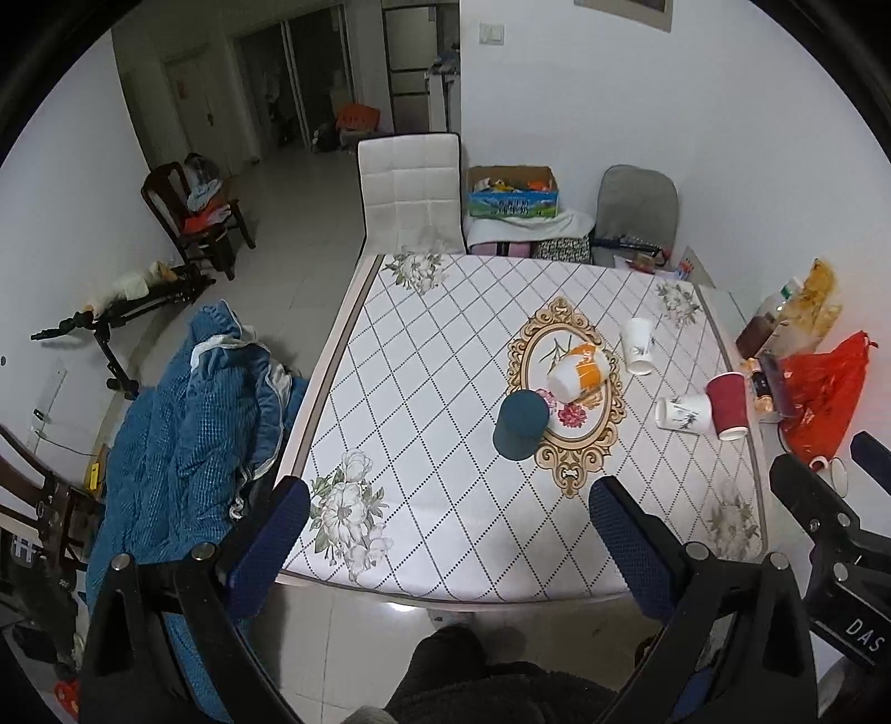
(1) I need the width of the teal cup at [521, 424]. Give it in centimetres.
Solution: 6.3 centimetres
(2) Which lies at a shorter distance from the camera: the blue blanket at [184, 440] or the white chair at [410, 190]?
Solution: The blue blanket
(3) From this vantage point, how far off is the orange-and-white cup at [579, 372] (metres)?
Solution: 0.493 metres
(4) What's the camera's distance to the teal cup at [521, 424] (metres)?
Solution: 0.415 metres
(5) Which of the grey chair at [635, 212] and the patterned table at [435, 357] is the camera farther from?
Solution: The grey chair
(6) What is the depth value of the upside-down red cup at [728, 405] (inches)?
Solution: 18.0 inches
